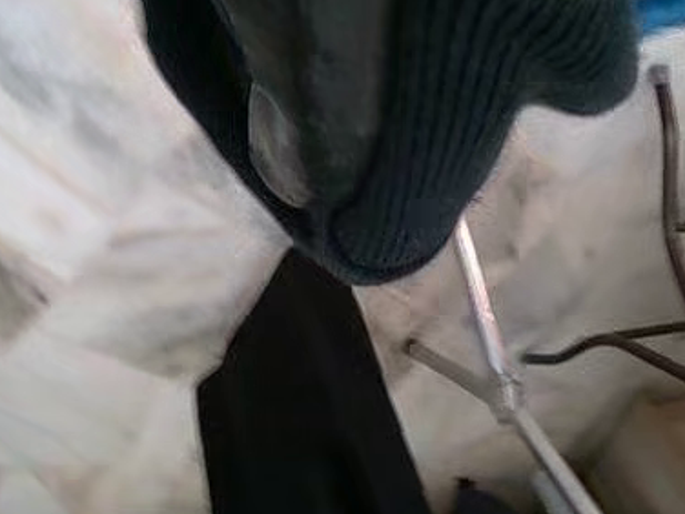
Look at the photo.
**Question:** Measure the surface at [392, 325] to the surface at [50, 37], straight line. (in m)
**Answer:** 0.656

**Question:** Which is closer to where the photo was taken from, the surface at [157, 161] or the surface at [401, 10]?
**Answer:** surface at [401, 10]

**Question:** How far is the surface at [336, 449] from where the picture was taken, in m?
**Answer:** 0.668

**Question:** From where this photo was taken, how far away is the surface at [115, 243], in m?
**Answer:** 0.916

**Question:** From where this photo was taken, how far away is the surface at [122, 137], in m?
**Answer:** 0.834

